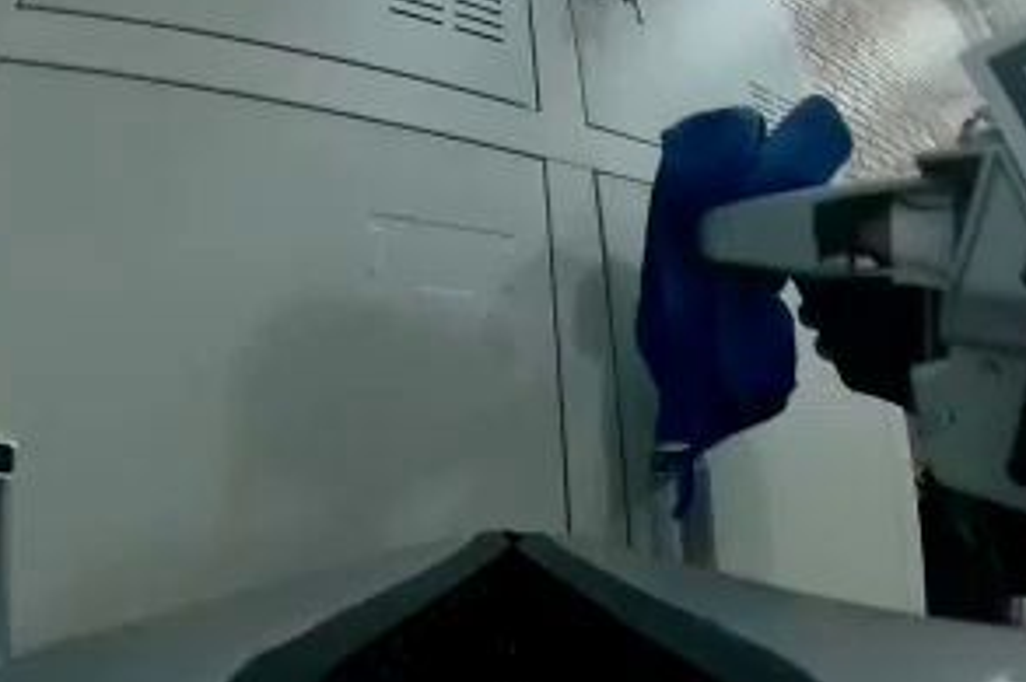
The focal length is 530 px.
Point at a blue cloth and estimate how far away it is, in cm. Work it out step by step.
Position in the image: (719, 309)
Endpoints: (641, 279), (794, 315)
Size in the image = √((794 - 641)² + (315 - 279)²) = 157 px
Physical size ≈ 7.0 cm
Depth = focal length × physical size / size in the image = 530 × 7.0 / 157 = 23.6 cm
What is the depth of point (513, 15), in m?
0.296
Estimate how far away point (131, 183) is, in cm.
17.4
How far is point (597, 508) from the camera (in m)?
0.219
